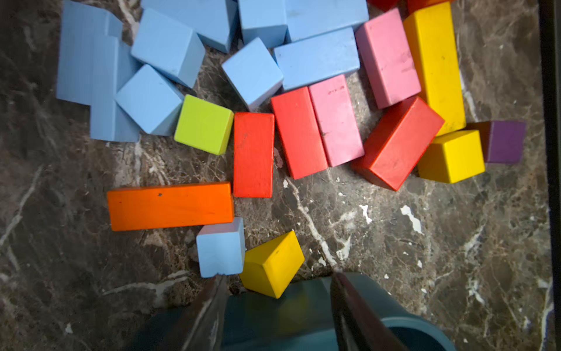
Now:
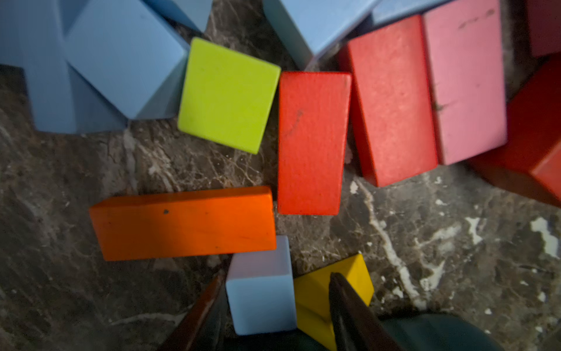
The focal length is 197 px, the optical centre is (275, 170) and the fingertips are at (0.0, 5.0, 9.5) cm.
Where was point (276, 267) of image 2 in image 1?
[231, 229]
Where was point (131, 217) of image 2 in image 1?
[135, 198]
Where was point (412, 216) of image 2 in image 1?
[325, 203]
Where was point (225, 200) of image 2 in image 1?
[200, 187]
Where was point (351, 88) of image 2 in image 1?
[274, 122]
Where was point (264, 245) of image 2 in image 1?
[224, 219]
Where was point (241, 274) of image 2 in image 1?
[208, 232]
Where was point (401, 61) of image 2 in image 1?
[300, 109]
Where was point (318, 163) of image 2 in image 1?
[258, 164]
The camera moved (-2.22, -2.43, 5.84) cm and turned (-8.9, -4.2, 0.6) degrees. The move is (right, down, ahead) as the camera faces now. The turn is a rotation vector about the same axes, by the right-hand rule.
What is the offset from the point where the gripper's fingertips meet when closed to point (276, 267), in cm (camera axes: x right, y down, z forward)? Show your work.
In image 1: (231, 229)
Lens distortion: small
With the camera's turn undone = (231, 229) rotated by (8.9, 4.2, -0.6) degrees = (248, 197)
Disparity in y = 197 - 267 = -70 px
Pixels from centre = 197 - 170 = 27 px
Depth = (focal length * move down - pixels from centre * move ahead) / disparity = (197 * (-2.43) - 27 * 5.84) / (-70) = (-478.71 - 157.68) / (-70) = -636.39 / (-70) = 9.1 cm
Right of the camera ~ 0.0 cm
Down from the camera ~ 4.2 cm
From the fingertips = (right, down, depth) - fingertips = (0.0, 4.2, 9.1) - (0.0, 5.0, 9.5) = (0.0, -0.8, -0.4) cm
Would the fingertips close on that exact spot? yes
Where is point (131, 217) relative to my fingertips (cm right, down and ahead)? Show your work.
In image 1: (135, 198)
Lens distortion: small
With the camera's turn undone = (135, 198) rotated by (8.9, 4.2, -0.6) degrees = (157, 168)
Disparity in y = 168 - 217 = -49 px
Pixels from centre = 168 - 170 = -2 px
Depth = (focal length * move down - pixels from centre * move ahead) / disparity = (197 * (-2.43) - (-2) * 5.84) / (-49) = (-478.71 - (-11.68)) / (-49) = -467.03 / (-49) = 9.5 cm
Right of the camera = (x - centre x) * depth / focal length = (131 - 275) * 9.5 / 197 = -6.9 cm
Down from the camera = (y - centre y) * depth / focal length = (217 - 170) * 9.5 / 197 = 2.3 cm
From the fingertips = (right, down, depth) - fingertips = (-6.9, 2.3, 9.5) - (0.0, 5.0, 9.5) = (-6.9, -2.7, 0.0) cm
Would the fingertips close on that exact spot? no
